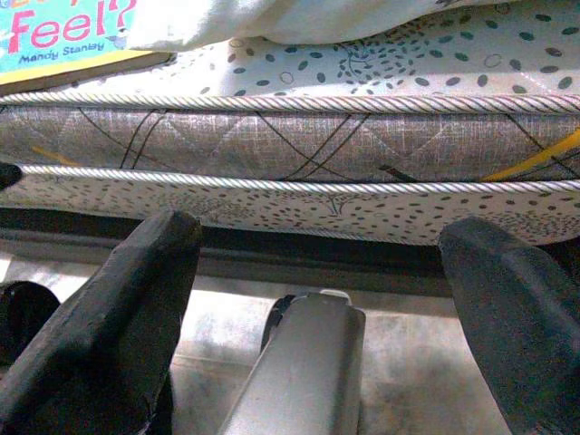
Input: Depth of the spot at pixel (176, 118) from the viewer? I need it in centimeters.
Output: About 26.4 centimeters
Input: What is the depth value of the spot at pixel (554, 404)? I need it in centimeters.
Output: About 6.1 centimeters
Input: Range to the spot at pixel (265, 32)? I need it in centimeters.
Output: About 22.3 centimeters
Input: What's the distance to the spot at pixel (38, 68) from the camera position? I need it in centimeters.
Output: About 28.3 centimeters
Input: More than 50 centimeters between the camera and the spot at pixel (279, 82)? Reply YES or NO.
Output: NO
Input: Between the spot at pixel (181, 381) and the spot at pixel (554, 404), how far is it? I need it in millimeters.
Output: About 625 millimeters
